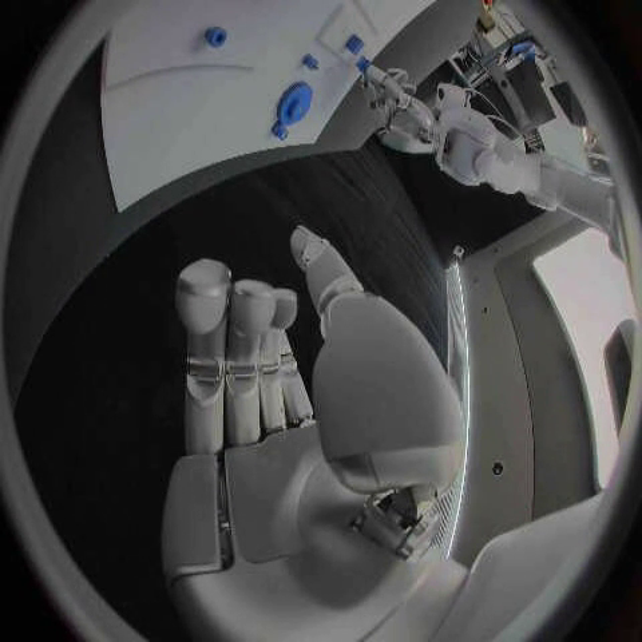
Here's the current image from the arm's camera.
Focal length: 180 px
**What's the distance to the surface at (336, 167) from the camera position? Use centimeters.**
118.6 cm

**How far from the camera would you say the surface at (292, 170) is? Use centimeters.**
89.8 cm

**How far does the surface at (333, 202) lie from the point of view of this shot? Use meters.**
1.049 m

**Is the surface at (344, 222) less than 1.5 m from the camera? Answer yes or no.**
yes

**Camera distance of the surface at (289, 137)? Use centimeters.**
26.0 cm

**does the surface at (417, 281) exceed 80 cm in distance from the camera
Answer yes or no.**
yes

